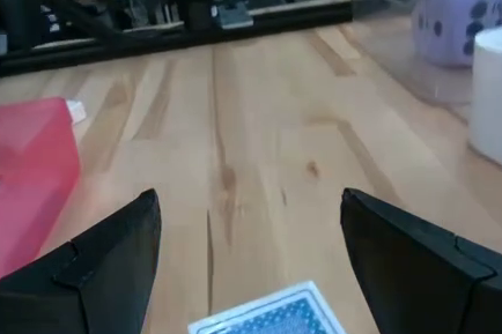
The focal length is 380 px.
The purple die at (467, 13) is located 14.6 inches from the end effector's fingertips.
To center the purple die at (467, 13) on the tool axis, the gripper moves 8.9 inches to the right and 2.1 inches up.
